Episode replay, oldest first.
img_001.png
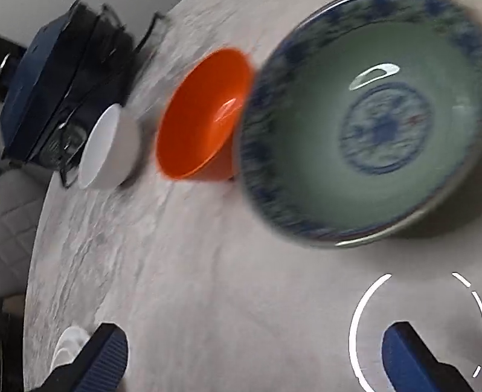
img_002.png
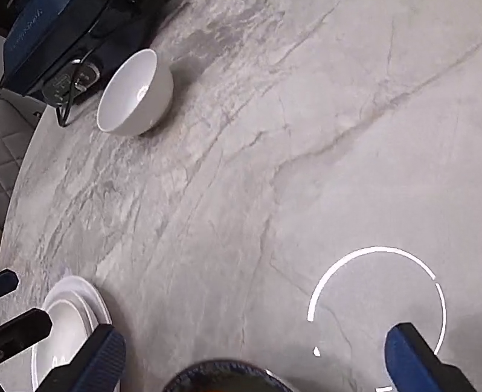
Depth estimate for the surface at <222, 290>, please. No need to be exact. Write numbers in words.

twenty-nine centimetres

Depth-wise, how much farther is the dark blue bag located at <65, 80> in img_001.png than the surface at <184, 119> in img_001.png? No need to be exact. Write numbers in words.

eighteen centimetres

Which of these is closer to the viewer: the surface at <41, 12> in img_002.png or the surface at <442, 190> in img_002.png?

the surface at <442, 190> in img_002.png

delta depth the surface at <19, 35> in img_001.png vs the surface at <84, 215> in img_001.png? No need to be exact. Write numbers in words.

fifty-seven centimetres

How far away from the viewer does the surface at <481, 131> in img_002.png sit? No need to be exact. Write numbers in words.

twenty centimetres

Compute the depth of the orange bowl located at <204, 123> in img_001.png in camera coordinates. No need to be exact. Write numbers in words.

thirty-two centimetres

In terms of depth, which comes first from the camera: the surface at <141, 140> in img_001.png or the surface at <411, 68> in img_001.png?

the surface at <411, 68> in img_001.png

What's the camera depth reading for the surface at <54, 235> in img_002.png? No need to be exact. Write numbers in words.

fifty-two centimetres

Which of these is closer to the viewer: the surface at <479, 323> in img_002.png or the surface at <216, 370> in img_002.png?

the surface at <479, 323> in img_002.png

